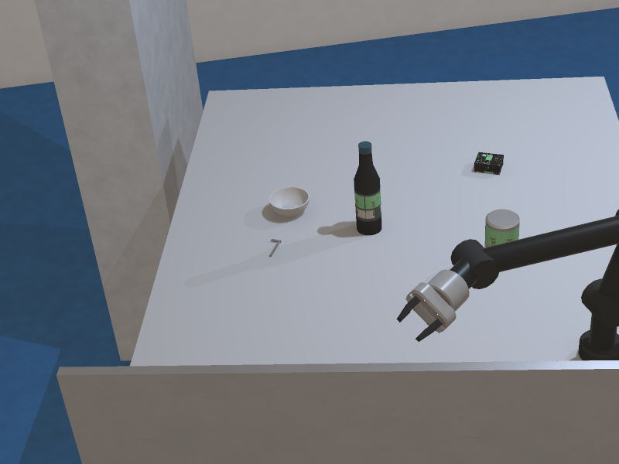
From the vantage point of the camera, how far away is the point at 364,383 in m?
1.771

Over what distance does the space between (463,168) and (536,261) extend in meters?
0.761

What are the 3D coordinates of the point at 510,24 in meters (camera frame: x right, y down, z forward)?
(1.010, -1.045, 5.421)

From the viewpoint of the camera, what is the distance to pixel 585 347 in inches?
83.33

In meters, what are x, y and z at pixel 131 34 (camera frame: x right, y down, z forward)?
(-0.473, -0.527, 2.872)

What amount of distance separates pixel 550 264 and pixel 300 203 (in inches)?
24.80

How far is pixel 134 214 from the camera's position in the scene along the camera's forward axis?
322.1 cm

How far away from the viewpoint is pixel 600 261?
7.841 ft

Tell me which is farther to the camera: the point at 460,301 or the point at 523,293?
the point at 523,293

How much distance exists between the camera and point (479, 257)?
6.563 feet

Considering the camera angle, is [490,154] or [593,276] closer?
[593,276]

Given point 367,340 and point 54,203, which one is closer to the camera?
point 367,340

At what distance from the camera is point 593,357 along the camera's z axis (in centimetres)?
210.3

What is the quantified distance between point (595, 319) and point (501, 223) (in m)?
0.353

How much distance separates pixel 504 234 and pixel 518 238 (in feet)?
0.156

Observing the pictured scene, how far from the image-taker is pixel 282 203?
265.5 cm

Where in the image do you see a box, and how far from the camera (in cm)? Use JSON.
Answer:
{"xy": [488, 163], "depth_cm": 269.2}

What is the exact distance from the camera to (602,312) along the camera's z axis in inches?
79.95
